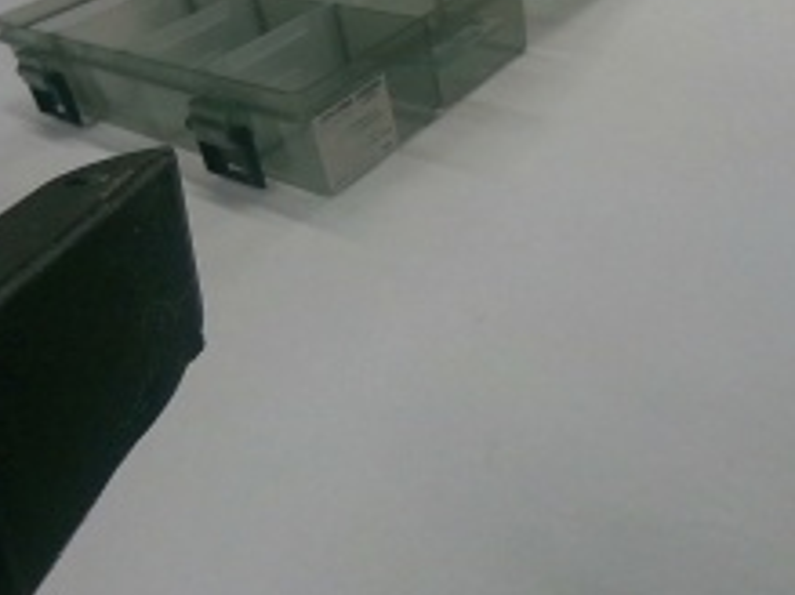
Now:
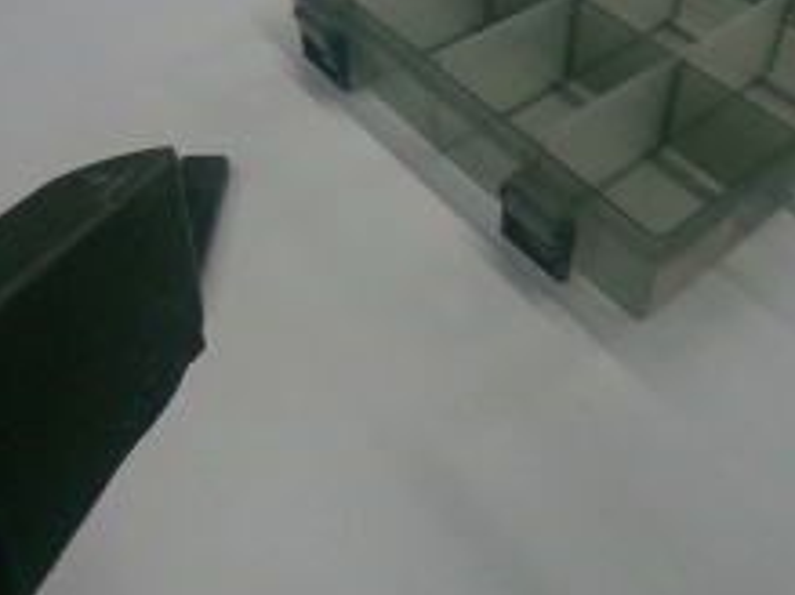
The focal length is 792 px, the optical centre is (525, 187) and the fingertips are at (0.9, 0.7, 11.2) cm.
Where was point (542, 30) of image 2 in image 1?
[231, 22]
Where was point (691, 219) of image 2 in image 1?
[326, 77]
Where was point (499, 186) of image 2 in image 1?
[187, 126]
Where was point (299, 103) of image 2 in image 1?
[37, 146]
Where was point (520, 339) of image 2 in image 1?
[225, 236]
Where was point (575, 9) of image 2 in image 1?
[256, 2]
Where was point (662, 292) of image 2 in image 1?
[337, 160]
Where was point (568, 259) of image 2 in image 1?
[260, 169]
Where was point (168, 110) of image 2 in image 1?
out of view
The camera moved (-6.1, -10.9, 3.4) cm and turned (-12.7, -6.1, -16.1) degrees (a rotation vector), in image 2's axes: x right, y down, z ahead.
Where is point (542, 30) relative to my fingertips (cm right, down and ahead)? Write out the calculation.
Match in image 1: (231, 22)
Lens distortion: small
Without the rotation = (231, 22) rotated by (12.7, 6.1, 16.1) degrees = (387, -233)
Disparity in y = -233 - 30 = -263 px
Pixels from centre = -233 - 187 = -420 px
Depth = (focal length * move down - pixels from centre * move ahead) / disparity = (792 * (-10.9) - (-420) * 3.4) / (-263) = (-8632.8 - (-1428)) / (-263) = -7204.8 / (-263) = 27.4 cm
Right of the camera = (x - centre x) * depth / focal length = (542 - 525) * 27.4 / 792 = 0.6 cm
Down from the camera = (y - centre y) * depth / focal length = (30 - 187) * 27.4 / 792 = -5.4 cm
Offset = (right, down, depth) - fingertips = (0.6, -5.4, 27.4) - (0.9, 0.7, 11.2) = (-0.3, -6.1, 16.2) cm
Between the fingers? no
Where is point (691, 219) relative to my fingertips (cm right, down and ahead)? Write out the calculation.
Match in image 1: (326, 77)
Lens distortion: small
Without the rotation = (326, 77) rotated by (12.7, 6.1, 16.1) degrees = (468, -147)
Disparity in y = -147 - 219 = -366 px
Pixels from centre = -147 - 187 = -334 px
Depth = (focal length * move down - pixels from centre * move ahead) / disparity = (792 * (-10.9) - (-334) * 3.4) / (-366) = (-8632.8 - (-1135.6)) / (-366) = -7497.2 / (-366) = 20.5 cm
Right of the camera = (x - centre x) * depth / focal length = (691 - 525) * 20.5 / 792 = 4.3 cm
Down from the camera = (y - centre y) * depth / focal length = (219 - 187) * 20.5 / 792 = 0.8 cm
Offset = (right, down, depth) - fingertips = (4.3, 0.8, 20.5) - (0.9, 0.7, 11.2) = (3.4, 0.1, 9.3) cm
Between the fingers? no
